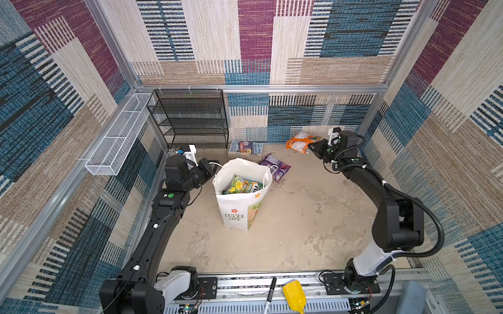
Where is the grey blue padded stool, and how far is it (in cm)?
(413, 299), 69.5 cm
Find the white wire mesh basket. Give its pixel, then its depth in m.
(129, 119), 0.861 m
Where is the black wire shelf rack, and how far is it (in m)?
(179, 111), 1.076 m
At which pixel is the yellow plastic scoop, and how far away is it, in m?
(294, 293), 0.733 m
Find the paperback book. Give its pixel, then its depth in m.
(248, 147), 1.193 m
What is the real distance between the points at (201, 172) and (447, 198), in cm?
85.4
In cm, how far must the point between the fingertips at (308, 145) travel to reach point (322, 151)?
10.4
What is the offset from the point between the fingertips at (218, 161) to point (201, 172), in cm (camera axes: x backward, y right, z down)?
10.1, -3.9, 3.8
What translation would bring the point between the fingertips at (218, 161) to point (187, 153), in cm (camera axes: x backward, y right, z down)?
7.7, -9.3, -2.8
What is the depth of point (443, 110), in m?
0.69
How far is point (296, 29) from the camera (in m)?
0.79
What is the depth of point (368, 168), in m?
0.63
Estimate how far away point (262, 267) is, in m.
0.80
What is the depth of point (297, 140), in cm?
96.5
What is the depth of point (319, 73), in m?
0.95
